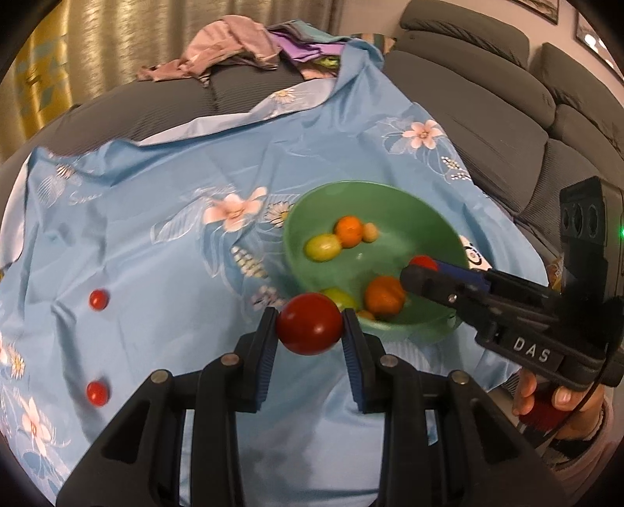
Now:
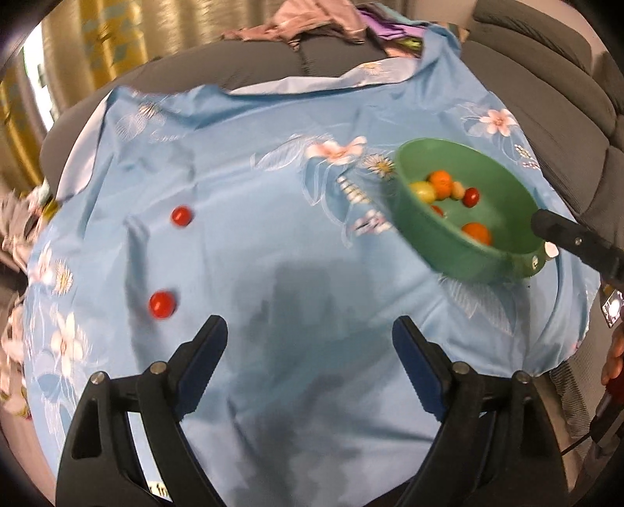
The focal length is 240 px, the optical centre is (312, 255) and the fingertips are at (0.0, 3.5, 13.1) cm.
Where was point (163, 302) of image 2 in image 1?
[97, 392]
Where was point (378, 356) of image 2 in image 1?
[290, 430]
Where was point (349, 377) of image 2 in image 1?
[264, 452]
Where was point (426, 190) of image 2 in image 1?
[330, 244]
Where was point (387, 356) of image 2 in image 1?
[297, 429]
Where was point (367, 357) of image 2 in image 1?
[277, 431]
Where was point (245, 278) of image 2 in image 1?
[160, 362]
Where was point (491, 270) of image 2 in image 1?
[397, 335]
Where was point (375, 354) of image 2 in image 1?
[286, 429]
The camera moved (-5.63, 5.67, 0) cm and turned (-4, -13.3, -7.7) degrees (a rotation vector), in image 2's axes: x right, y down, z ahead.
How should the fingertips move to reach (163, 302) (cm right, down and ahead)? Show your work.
Match in image 1: (97, 392)
Lens distortion: too large to triangulate
Estimated depth ≈ 19.7 cm
Right of the camera ≈ -14.6 cm
Down from the camera ≈ 4.7 cm
From the fingertips = (right, down, depth) - fingertips = (-14.6, 4.7, 19.7) - (0.0, 3.5, 13.1) = (-14.6, 1.2, 6.6) cm
Between the fingers? no
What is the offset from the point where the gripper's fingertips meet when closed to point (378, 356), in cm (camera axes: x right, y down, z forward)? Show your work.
Match in image 1: (290, 430)
Lens distortion: too large to triangulate
Estimated depth ≈ 17.5 cm
Right of the camera ≈ 5.3 cm
Down from the camera ≈ 8.1 cm
From the fingertips = (right, down, depth) - fingertips = (5.3, 8.1, 17.5) - (0.0, 3.5, 13.1) = (5.3, 4.6, 4.4) cm
Between the fingers? no
